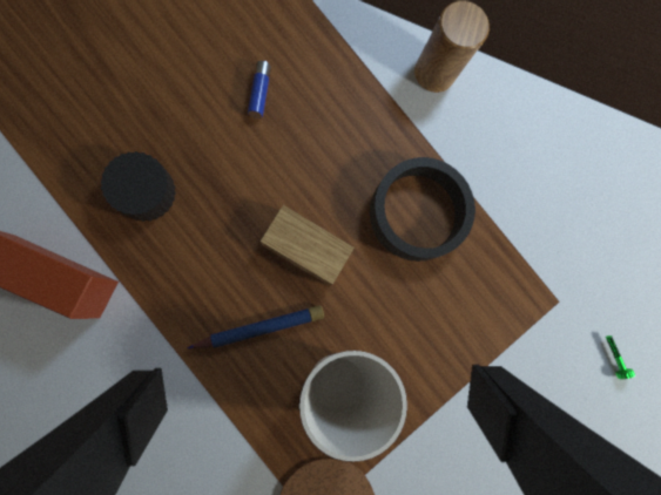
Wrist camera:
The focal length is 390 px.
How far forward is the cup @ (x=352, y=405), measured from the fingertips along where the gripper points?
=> Roughly 0.195 m ahead of the tips.
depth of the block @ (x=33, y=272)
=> 0.297 m or so.
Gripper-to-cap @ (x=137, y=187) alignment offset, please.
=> Roughly 0.152 m left and 0.046 m up.
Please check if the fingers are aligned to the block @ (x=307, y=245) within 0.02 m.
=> Yes.
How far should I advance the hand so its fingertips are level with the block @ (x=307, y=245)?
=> Looks like 0.230 m.
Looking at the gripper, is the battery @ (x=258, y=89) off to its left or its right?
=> Should be left.
